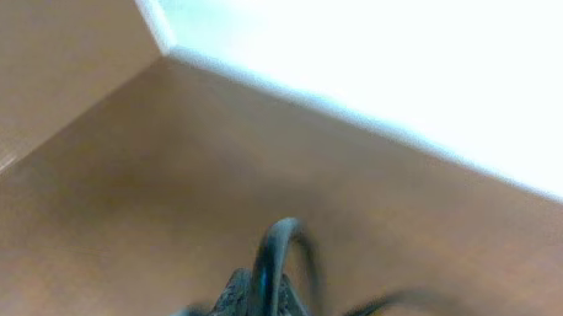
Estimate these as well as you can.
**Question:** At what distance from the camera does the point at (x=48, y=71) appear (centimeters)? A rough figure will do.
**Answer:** 73

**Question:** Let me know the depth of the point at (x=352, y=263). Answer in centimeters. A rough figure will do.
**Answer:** 43

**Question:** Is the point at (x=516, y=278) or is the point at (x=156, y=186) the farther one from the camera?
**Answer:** point at (x=156, y=186)

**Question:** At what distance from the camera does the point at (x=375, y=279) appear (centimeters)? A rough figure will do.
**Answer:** 42

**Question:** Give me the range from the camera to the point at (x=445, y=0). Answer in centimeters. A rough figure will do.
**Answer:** 40

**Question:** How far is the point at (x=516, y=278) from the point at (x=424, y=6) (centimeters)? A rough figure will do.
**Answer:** 28

